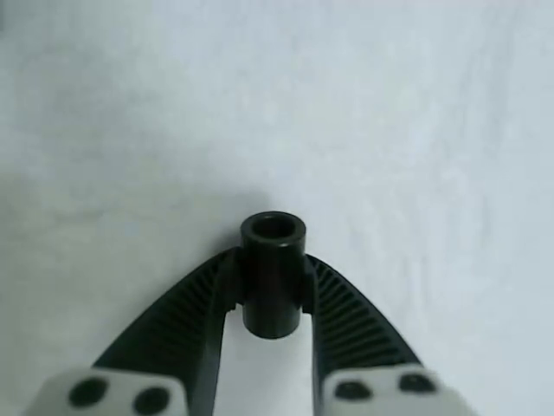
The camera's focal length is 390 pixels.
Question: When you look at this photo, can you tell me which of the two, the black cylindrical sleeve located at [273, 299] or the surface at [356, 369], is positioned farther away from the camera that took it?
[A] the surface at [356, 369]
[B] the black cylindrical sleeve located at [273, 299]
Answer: B

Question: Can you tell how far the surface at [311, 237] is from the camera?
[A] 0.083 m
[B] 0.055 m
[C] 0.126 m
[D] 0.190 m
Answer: C

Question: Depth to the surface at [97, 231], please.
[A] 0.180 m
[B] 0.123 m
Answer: B

